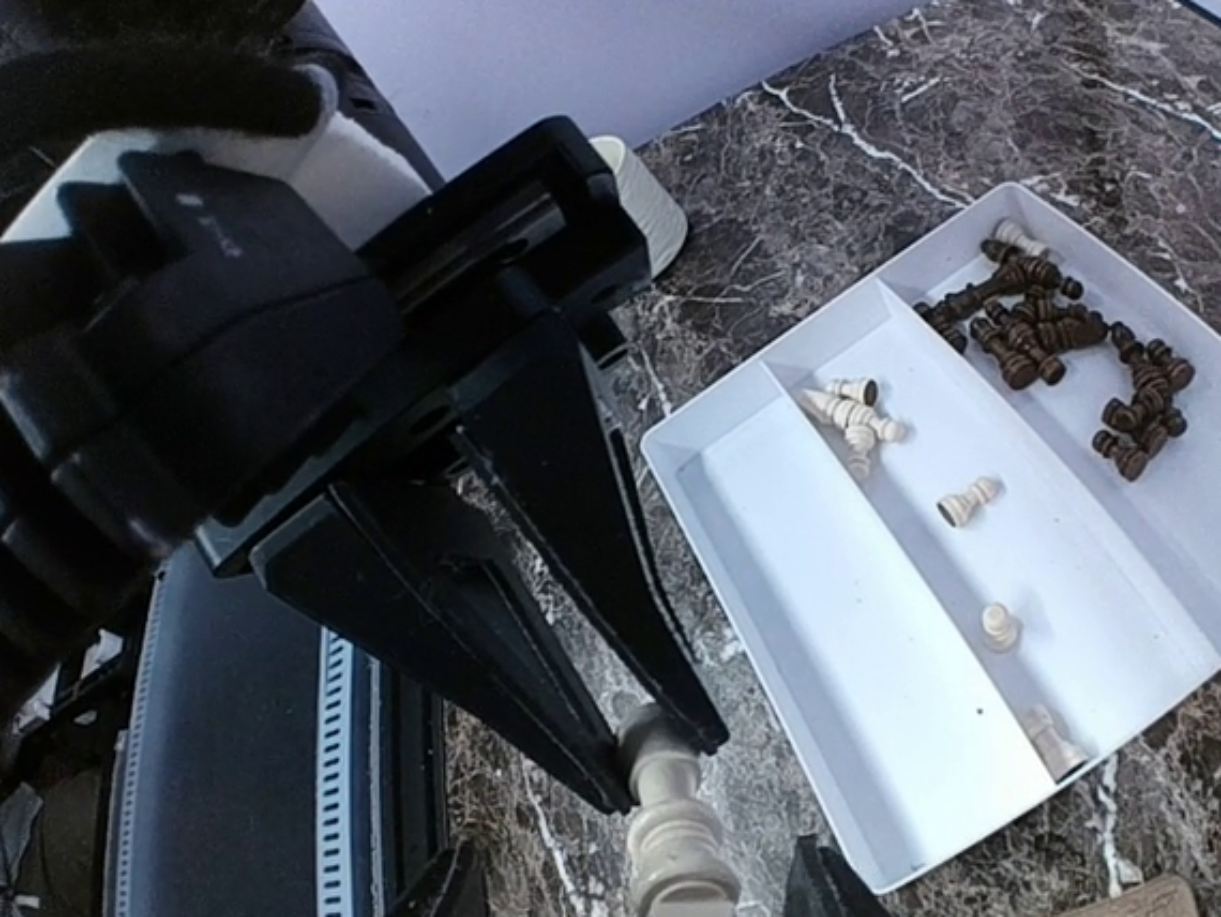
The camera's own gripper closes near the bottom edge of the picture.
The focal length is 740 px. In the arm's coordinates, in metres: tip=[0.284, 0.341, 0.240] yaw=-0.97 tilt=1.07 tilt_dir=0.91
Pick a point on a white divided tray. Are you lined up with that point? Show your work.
White divided tray: pixel (1140, 583)
Going straight down, the gripper lands at: (655, 885)
Error right in the image ≈ 0.123 m
Error up in the image ≈ 0.104 m
Image right, in the arm's axes = (cos(yaw), sin(yaw)) = (cos(-0.97), sin(-0.97)) = (0.565, -0.825)
Image up, in the arm's axes = (-sin(yaw), cos(yaw)) = (0.825, 0.565)
Move = error right × image right + error up × image up = 0.123 × (0.565, -0.825) + 0.104 × (0.825, 0.565) = (0.155, -0.043) m
Goal = tip + move = (0.284, 0.341) + (0.155, -0.043) = (0.439, 0.298) m
Length of the move = √(0.155² + (-0.043)²) = 0.161 m
Lined up (within 0.02 m)? 0.161 ≥ 0.02, so no
